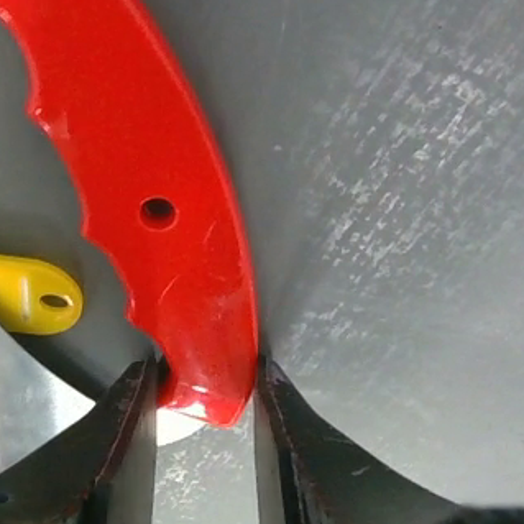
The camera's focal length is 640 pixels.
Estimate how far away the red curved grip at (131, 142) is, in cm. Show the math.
Real span ≈ 2.5 cm
Edges: (73, 174), (199, 107)
Span in the image = √((199 - 73)² + (174 - 107)²) = 143 px
Distance = focal length × real span / span in the image = 640 × 2.5 / 143 = 11.2 cm
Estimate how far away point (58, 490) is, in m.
0.076
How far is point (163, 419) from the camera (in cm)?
15.6
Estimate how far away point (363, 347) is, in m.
0.145
